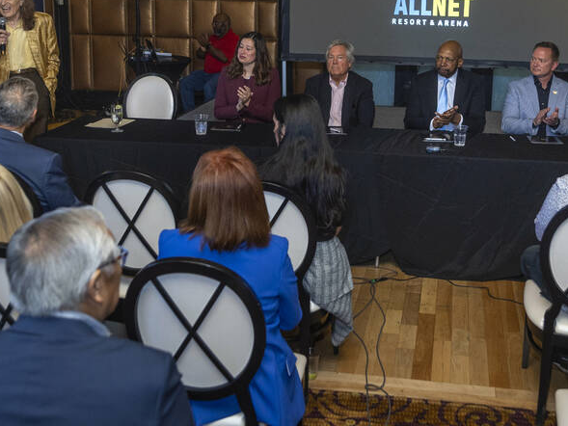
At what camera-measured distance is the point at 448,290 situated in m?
4.22

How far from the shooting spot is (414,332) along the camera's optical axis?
3.72 m

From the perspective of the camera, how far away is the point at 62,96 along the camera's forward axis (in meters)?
9.58

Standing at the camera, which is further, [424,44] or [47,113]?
[424,44]

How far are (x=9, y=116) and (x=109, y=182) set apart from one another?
527mm

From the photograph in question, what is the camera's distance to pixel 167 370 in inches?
54.0

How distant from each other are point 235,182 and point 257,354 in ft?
1.55

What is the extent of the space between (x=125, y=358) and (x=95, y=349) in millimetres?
58

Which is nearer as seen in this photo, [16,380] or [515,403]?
[16,380]

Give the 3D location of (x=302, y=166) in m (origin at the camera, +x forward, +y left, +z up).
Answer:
(3.13, -0.08, 0.19)

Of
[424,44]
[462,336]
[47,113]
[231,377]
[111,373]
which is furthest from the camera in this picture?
[424,44]

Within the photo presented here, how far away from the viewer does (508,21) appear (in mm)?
6905

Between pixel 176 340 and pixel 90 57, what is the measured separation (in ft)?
26.4

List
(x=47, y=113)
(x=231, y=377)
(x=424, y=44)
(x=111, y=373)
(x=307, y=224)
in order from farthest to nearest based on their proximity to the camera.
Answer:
(x=424, y=44) → (x=47, y=113) → (x=307, y=224) → (x=231, y=377) → (x=111, y=373)

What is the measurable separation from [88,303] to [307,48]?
6.19 metres

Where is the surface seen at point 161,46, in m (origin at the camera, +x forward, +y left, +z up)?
(9.41, 1.45, 2.00)

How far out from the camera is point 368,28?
725 centimetres

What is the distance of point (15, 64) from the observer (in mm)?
5494

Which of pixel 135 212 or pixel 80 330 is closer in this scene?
pixel 80 330

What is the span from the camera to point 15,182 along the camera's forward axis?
2.44 m

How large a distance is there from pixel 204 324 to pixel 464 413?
1320 mm

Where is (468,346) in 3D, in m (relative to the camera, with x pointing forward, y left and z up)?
(3.56, -0.86, -0.63)

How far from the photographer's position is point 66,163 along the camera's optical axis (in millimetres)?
4535
